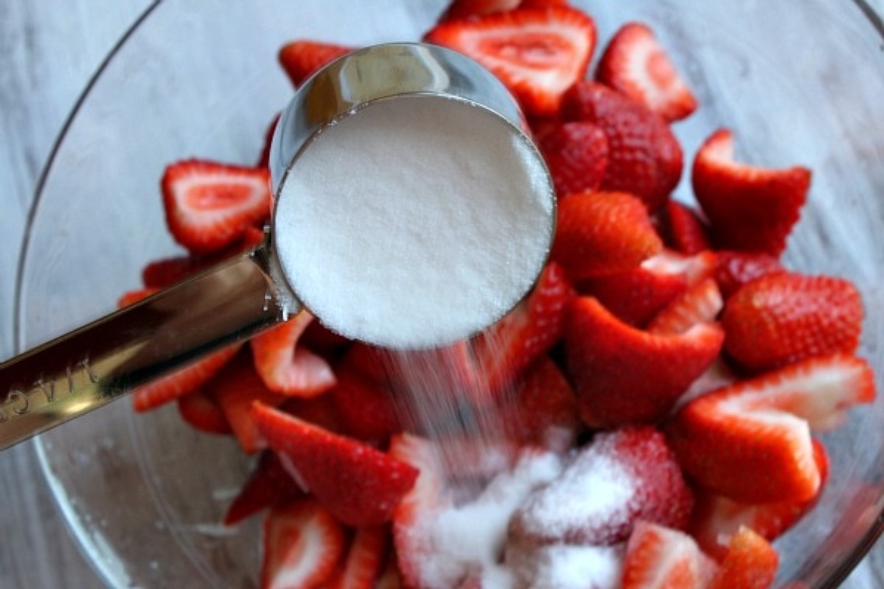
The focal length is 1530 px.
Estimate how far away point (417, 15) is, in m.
0.357
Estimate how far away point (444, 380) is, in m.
0.312
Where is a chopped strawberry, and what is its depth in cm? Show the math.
Location: (768, 429)
Opposite edges: (685, 471), (872, 374)
Span in the image = √((872 − 685)² + (471 − 374)²) = 211 px
Actual span ≈ 4.2 cm
Distance from the camera = focal length × actual span ÷ span in the image = 1530 × 4.2 ÷ 211 = 30.5 cm
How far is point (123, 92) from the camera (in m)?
0.334
